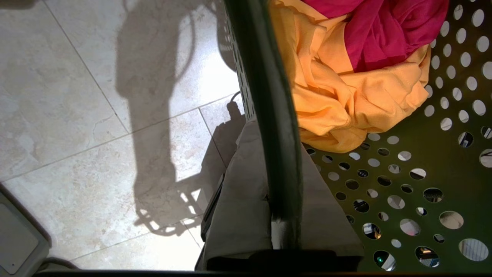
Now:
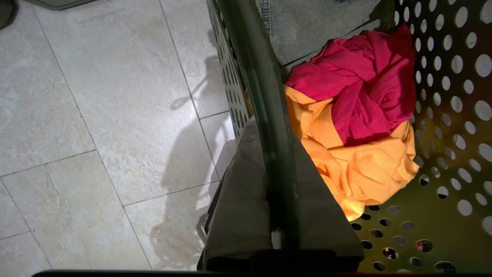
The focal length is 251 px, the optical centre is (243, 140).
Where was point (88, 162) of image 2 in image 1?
[63, 176]
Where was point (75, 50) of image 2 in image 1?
[16, 52]
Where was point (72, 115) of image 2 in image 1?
[32, 129]
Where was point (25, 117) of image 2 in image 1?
out of view
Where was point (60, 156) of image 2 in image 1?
[27, 173]
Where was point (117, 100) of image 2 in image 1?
[86, 109]
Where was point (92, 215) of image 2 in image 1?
[78, 225]
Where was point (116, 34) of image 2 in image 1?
[69, 29]
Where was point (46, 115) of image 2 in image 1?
out of view
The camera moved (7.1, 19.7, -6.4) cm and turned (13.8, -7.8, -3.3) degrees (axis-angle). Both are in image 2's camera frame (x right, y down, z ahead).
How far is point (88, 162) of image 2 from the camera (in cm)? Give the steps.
Match in image 1: (63, 176)
Lens distortion: small
With the camera's turn undone = (63, 176) rotated by (-13.8, 7.8, 3.3) degrees = (99, 226)
Shift in y = 226 − 162 = 64 px
Pixels from centre = 226 − 140 = 86 px
Depth = (focal length × move down − pixels from centre × move ahead) ÷ shift = (251 × 19.7 − 86 × (-6.4)) ÷ 64 = (4944.7 − (-550.4)) ÷ 64 = 5495.1 ÷ 64 = 85.9 cm
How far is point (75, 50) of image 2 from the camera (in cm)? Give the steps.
Match in image 1: (16, 52)
Lens distortion: small
With the camera's turn undone = (16, 52) rotated by (-13.8, 7.8, 3.3) degrees = (84, 111)
Shift in y = 111 − 50 = 61 px
Pixels from centre = 111 − 140 = -29 px
Depth = (focal length × move down − pixels from centre × move ahead) ÷ shift = (251 × 19.7 − (-29) × (-6.4)) ÷ 61 = (4944.7 − 185.6) ÷ 61 = 4759.1 ÷ 61 = 78.0 cm
